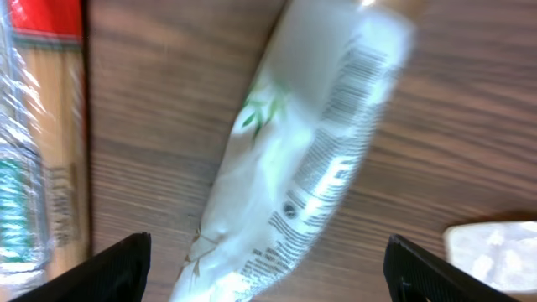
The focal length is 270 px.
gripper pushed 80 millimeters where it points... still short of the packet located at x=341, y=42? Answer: No.
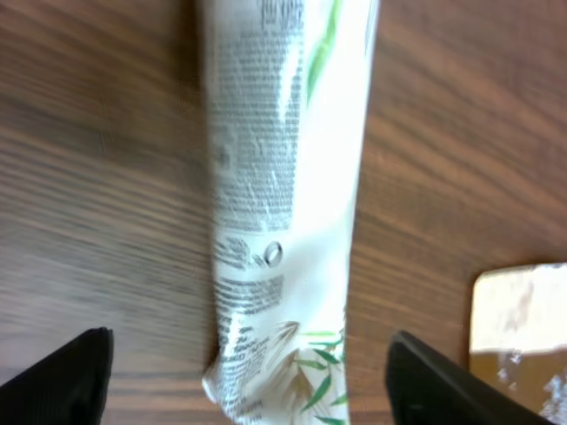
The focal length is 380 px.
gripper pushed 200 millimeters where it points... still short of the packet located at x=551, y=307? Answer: No.
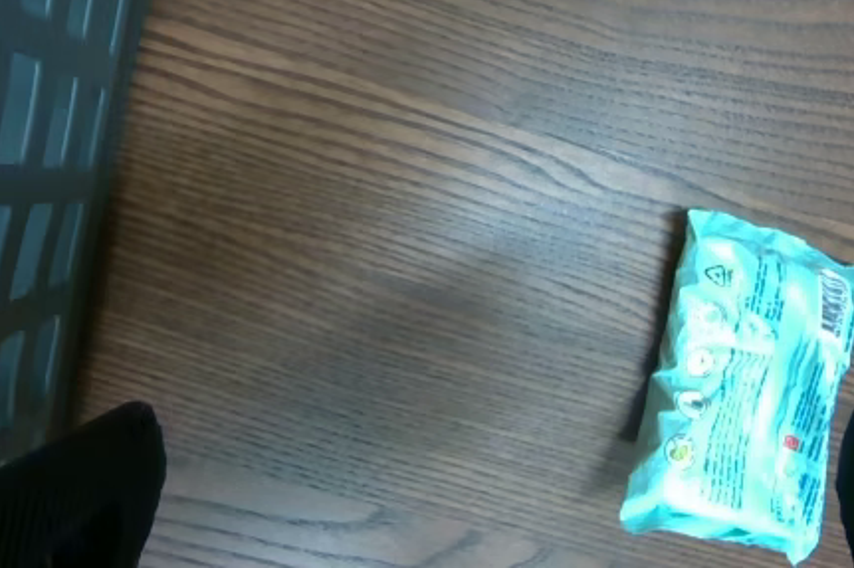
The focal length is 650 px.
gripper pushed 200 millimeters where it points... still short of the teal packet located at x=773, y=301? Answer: No.
